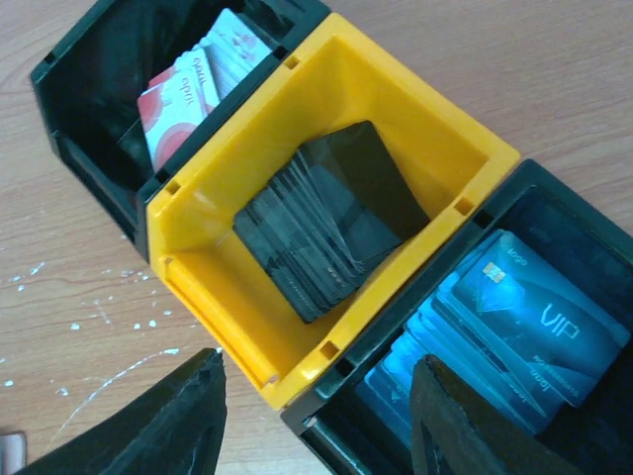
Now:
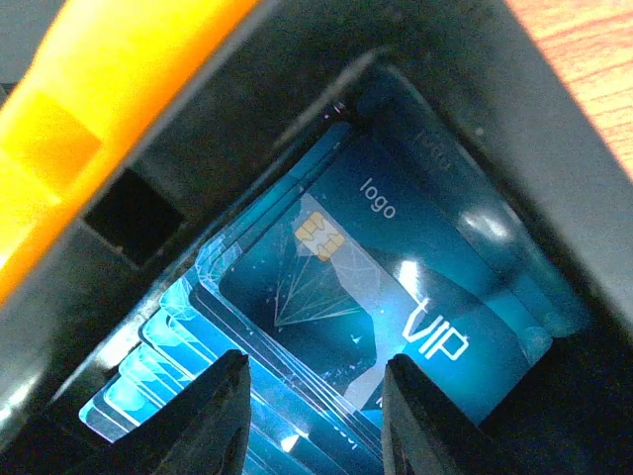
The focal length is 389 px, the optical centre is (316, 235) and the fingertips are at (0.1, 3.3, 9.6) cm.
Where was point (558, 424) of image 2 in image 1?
out of view
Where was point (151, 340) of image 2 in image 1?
[410, 329]
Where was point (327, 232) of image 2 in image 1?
[497, 270]
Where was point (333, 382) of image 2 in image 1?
[509, 343]
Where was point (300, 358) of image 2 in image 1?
[491, 329]
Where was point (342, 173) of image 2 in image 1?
[499, 246]
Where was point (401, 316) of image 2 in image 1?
[538, 312]
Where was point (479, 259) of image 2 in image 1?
[575, 287]
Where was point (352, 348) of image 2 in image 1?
[516, 327]
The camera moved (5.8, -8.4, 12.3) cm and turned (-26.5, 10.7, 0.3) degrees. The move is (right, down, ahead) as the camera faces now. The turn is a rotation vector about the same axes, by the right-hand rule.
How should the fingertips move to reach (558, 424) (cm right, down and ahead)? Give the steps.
Same point in image 1: out of view, so can't triangulate
Estimated depth ≈ 10.1 cm
Right of the camera = (x - centre x) * depth / focal length = (558 - 316) * 10.1 / 389 = 6.3 cm
Down from the camera = (y - centre y) * depth / focal length = (424 - 235) * 10.1 / 389 = 4.9 cm
From the fingertips = (right, down, depth) - fingertips = (6.3, 4.9, 10.1) - (0.1, 3.3, 9.6) = (6.2, 1.6, 0.5) cm
Between the fingers? no
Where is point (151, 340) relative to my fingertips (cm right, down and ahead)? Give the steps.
Same point in image 1: (410, 329)
Lens distortion: small
Without the rotation = (410, 329) rotated by (26.5, -10.7, -0.3) degrees = (334, 145)
Disparity in y = 145 - 340 = -195 px
Pixels from centre = 145 - 235 = -90 px
Depth = (focal length * move down - pixels from centre * move ahead) / disparity = (389 * (-8.4) - (-90) * 12.3) / (-195) = (-3267.6 - (-1107)) / (-195) = -2160.6 / (-195) = 11.1 cm
Right of the camera = (x - centre x) * depth / focal length = (151 - 316) * 11.1 / 389 = -4.7 cm
Down from the camera = (y - centre y) * depth / focal length = (340 - 235) * 11.1 / 389 = 3.0 cm
From the fingertips = (right, down, depth) - fingertips = (-4.7, 3.0, 11.1) - (0.1, 3.3, 9.6) = (-4.8, -0.3, 1.5) cm
Between the fingers? maybe
